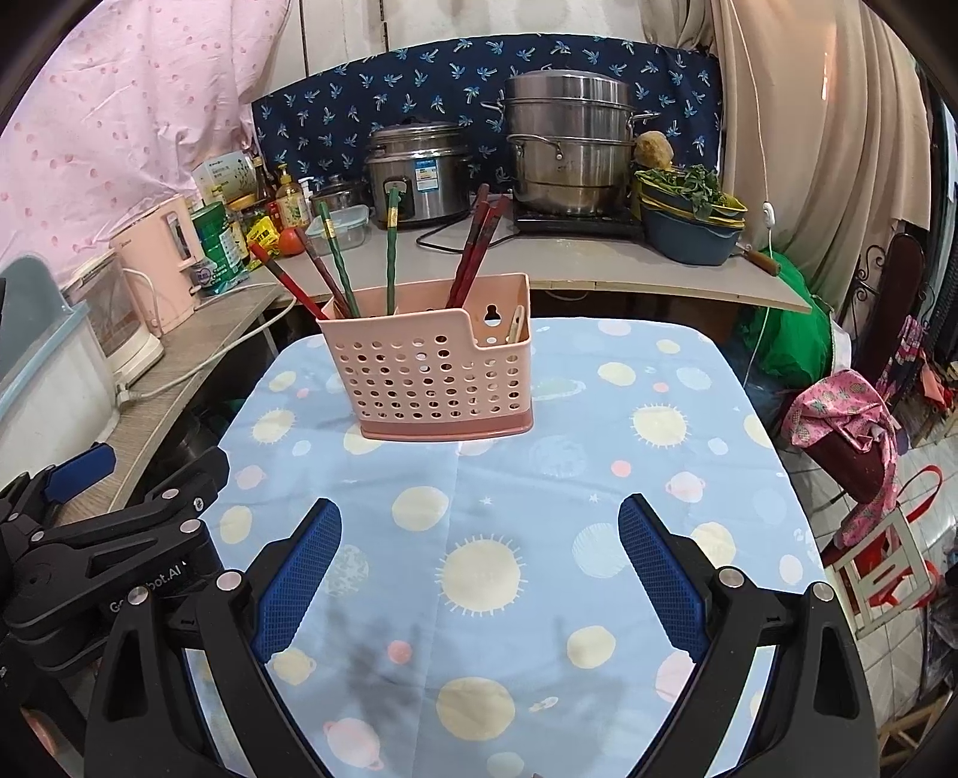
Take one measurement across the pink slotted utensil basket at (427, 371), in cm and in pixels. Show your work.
Real span ≈ 15.9 cm
Opposite edges: (423, 282), (437, 441)
Apparent span = √((437 - 423)² + (441 - 282)²) = 160 px
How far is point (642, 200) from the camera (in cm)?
60.8
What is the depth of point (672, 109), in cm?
68.5
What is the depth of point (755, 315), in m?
0.70
